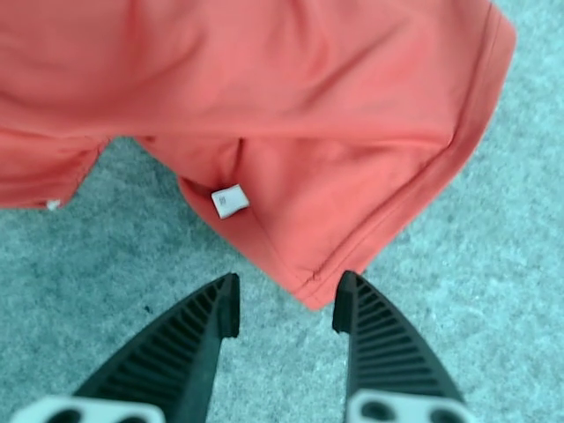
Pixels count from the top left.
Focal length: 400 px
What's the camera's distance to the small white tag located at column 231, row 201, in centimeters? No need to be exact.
20 centimeters or so.
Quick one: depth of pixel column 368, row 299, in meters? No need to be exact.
0.11 meters from the camera.
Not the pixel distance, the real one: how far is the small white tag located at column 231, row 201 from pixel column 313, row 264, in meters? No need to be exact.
I'd say 0.05 meters.
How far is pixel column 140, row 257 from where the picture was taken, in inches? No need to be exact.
Roughly 8 inches.
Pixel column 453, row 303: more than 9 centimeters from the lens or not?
Yes.
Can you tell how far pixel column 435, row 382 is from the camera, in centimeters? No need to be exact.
Roughly 8 centimeters from the viewpoint.
